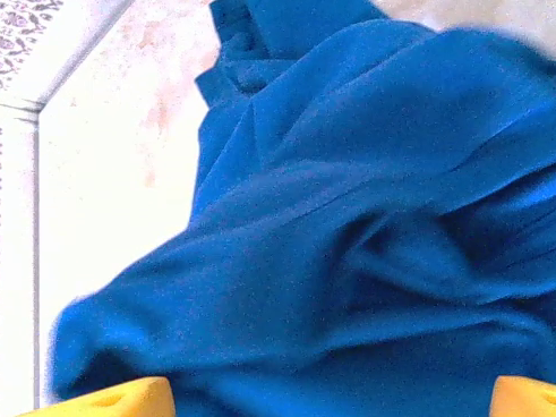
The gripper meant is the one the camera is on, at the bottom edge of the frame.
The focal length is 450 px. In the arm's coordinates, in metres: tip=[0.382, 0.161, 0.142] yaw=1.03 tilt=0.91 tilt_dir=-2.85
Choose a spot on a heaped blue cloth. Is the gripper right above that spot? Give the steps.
Heaped blue cloth: at (434, 214)
Where the gripper would land: (459, 363)
Gap right in the picture ≈ -0.005 m
Gap up in the picture ≈ 0.046 m
Picture right, in the arm's axes = (cos(yaw), sin(yaw)) = (cos(1.03), sin(1.03)) = (0.515, 0.857)
Picture up, in the arm's axes = (-sin(yaw), cos(yaw)) = (-0.857, 0.515)
Move = gap right × picture right + gap up × picture up = -0.005 × (0.515, 0.857) + 0.046 × (-0.857, 0.515) = (-0.042, 0.019) m
Target = tip + move = (0.382, 0.161) + (-0.042, 0.019) = (0.340, 0.180) m
Distance to move = √((-0.042)² + 0.019²) = 0.046 m
Lined up (within 0.02 m)? 0.046 ≥ 0.02, so no
